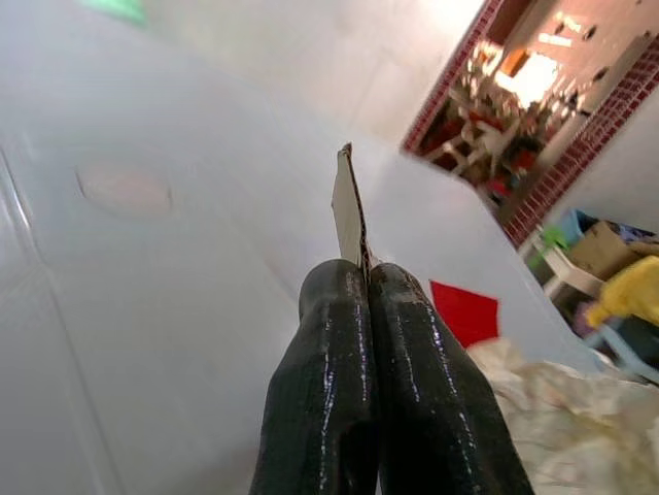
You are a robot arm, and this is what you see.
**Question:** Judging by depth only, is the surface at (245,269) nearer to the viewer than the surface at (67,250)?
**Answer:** No.

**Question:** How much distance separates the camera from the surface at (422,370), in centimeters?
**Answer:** 6.2 cm.

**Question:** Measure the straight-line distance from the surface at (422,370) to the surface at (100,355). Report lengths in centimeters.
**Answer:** 12.4 cm.

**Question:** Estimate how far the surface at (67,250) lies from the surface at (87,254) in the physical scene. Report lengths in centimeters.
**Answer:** 0.7 cm.

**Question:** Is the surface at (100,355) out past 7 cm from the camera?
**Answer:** Yes.

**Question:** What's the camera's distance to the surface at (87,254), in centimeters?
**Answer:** 17.8 cm.

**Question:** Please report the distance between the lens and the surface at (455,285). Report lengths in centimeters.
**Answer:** 32.9 cm.

